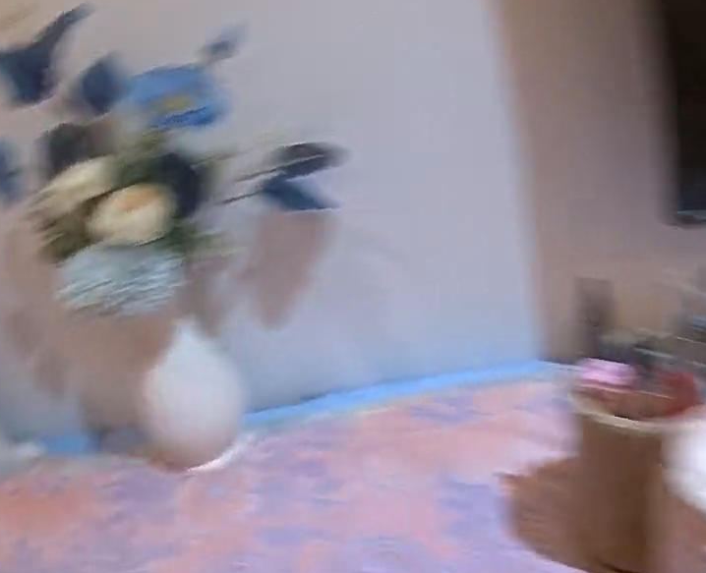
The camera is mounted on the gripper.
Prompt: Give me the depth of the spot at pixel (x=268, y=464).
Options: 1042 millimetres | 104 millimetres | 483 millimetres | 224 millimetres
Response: 483 millimetres

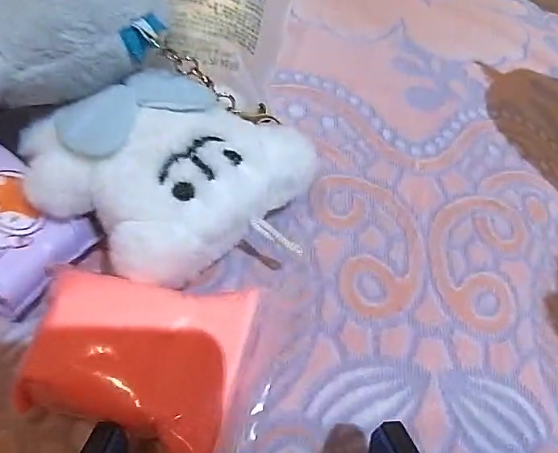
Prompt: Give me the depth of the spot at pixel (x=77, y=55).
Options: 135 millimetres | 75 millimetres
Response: 135 millimetres

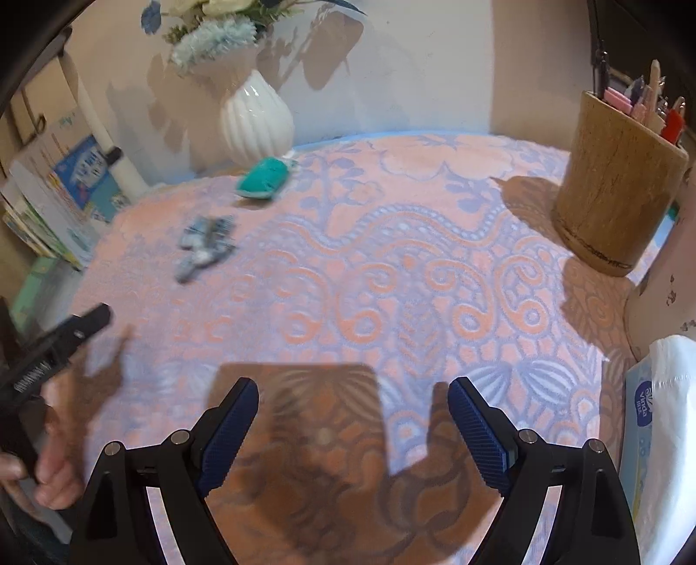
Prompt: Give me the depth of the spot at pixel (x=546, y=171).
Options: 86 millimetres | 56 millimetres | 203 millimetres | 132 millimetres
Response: 203 millimetres

